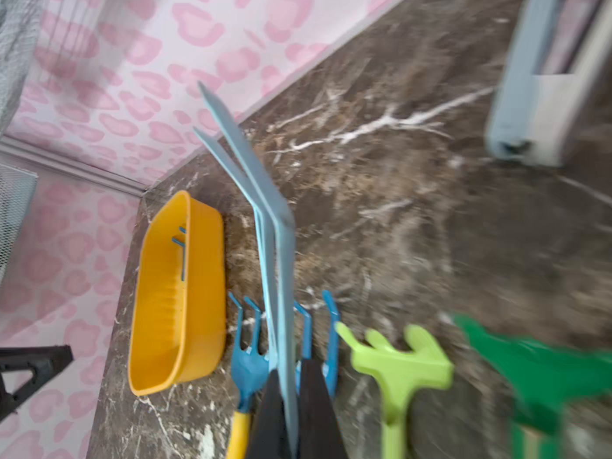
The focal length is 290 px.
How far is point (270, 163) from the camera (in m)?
0.401
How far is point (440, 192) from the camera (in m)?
0.226
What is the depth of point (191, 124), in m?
0.577
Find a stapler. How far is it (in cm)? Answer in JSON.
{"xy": [568, 36], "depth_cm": 17.0}
